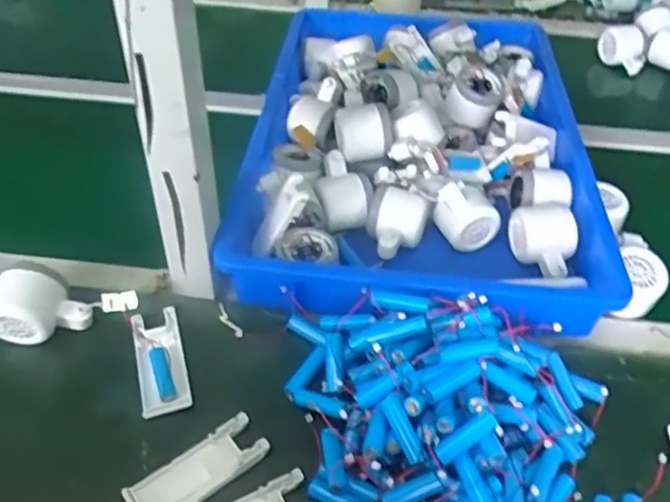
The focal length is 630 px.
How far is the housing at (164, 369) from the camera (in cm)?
54.0
